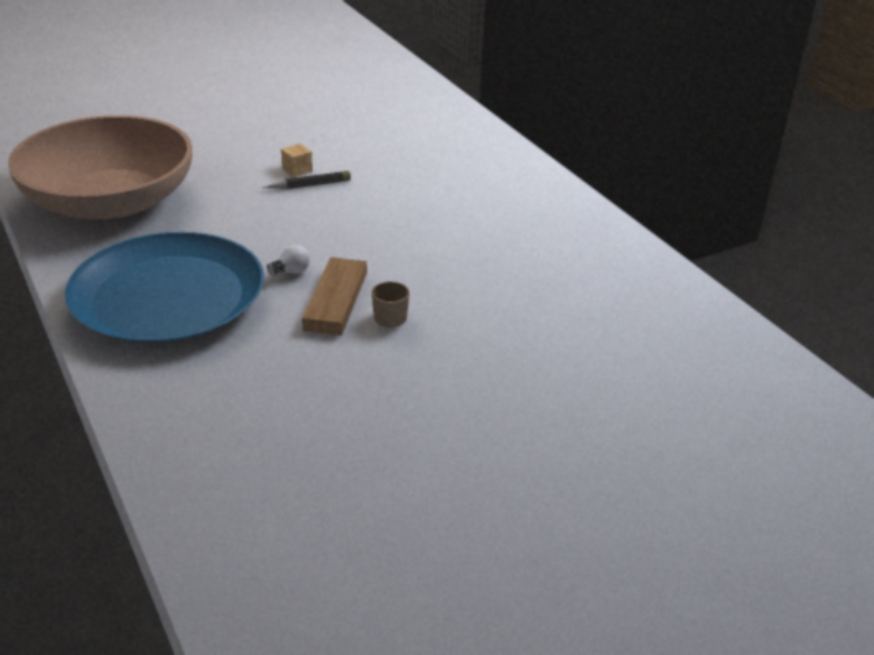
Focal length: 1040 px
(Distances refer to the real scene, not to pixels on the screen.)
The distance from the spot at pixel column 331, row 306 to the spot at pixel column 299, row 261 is 7 centimeters.
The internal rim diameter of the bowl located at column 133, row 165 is 16 centimeters.
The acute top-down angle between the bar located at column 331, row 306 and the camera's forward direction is 8°.
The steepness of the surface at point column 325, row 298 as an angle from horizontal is 0°.
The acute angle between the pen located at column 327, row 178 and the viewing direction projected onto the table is 70°.
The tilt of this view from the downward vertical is 54°.
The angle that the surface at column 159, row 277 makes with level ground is 0°.
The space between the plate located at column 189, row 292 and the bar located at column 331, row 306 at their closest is 4 centimeters.
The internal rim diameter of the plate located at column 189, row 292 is 16 centimeters.
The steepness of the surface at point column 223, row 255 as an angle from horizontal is 32°.
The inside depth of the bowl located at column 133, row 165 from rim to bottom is 4 centimeters.
